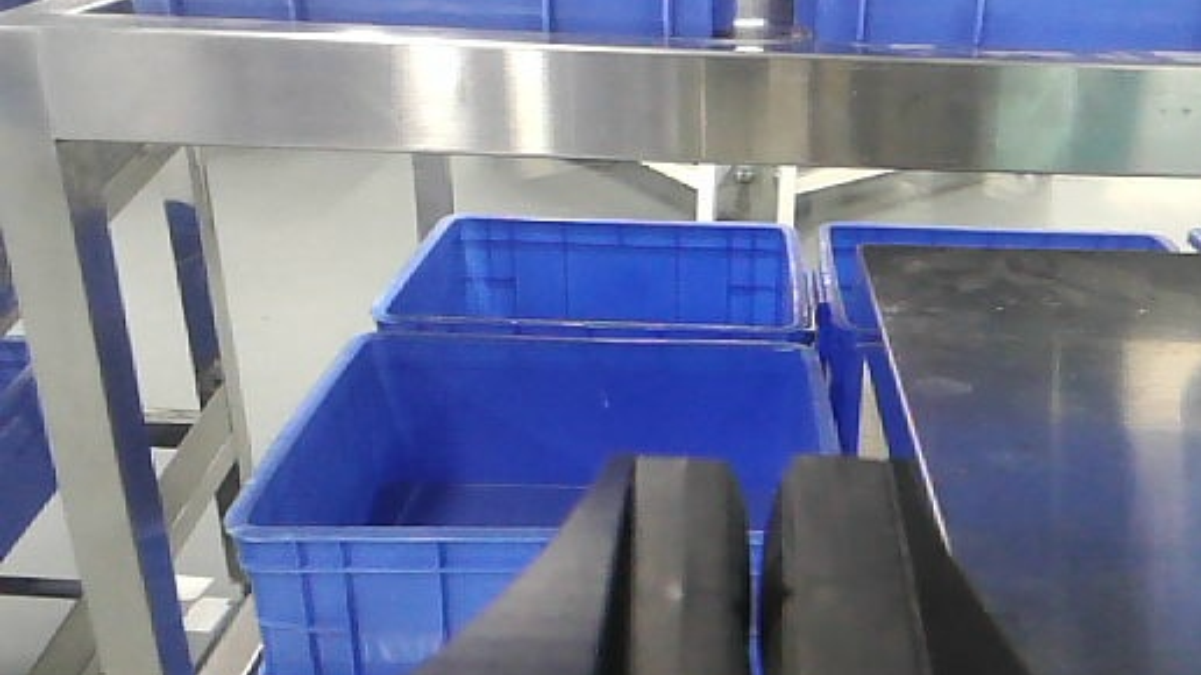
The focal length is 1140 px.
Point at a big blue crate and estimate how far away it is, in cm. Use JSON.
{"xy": [436, 459], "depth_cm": 108.2}
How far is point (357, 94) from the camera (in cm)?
59.8
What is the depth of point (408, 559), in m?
0.779
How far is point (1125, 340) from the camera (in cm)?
52.7
